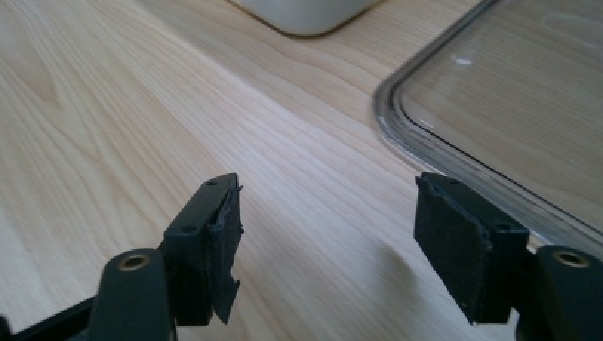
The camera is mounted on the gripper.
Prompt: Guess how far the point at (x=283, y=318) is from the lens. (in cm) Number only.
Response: 10.2

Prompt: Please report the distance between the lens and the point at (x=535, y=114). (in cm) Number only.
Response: 15.3

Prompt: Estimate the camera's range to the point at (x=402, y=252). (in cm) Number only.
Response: 11.4

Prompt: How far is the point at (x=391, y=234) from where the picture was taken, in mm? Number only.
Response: 118

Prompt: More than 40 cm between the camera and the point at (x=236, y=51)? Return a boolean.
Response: false

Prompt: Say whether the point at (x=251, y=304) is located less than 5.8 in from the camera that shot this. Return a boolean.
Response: true

